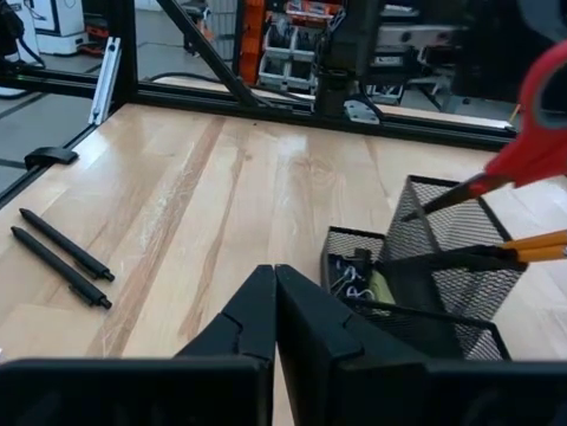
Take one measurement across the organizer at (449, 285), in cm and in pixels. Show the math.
Physical size ≈ 15.4 cm
Edge pixels: (325, 243), (513, 284)
Size in pixels = √((513 − 325)² + (284 − 243)²) = 192 px
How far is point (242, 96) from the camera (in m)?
0.653
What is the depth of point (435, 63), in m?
0.218
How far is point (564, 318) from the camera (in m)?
0.332
